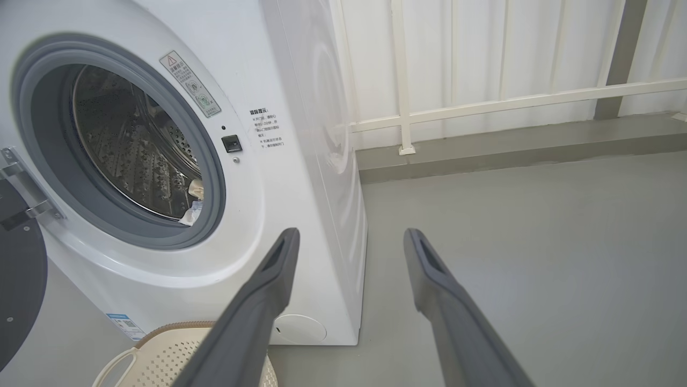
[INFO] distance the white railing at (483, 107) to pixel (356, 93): 0.514 meters
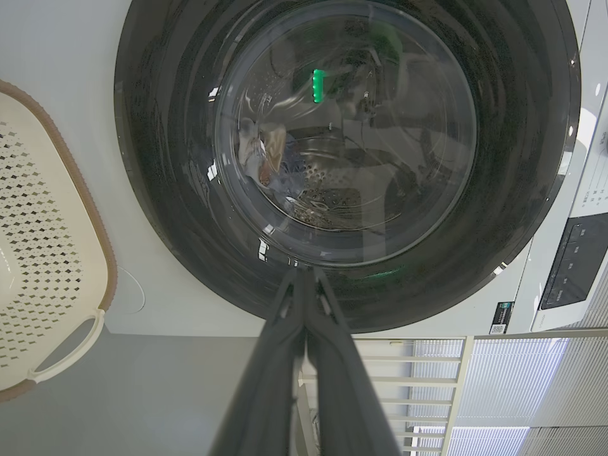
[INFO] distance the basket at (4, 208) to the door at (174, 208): 0.238 meters
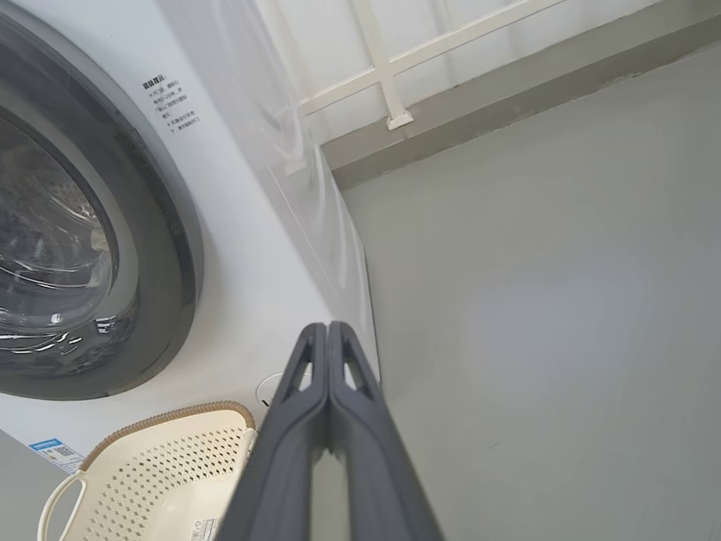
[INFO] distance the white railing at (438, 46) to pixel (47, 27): 1.004 meters
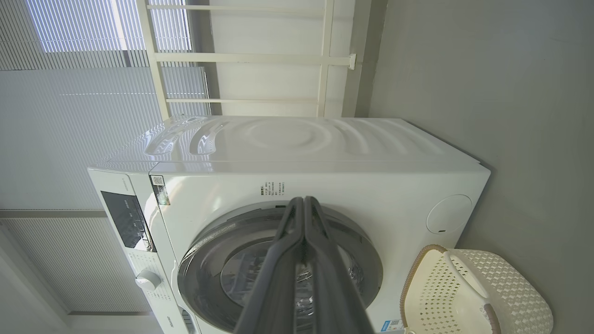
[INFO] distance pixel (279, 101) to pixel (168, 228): 0.880 meters
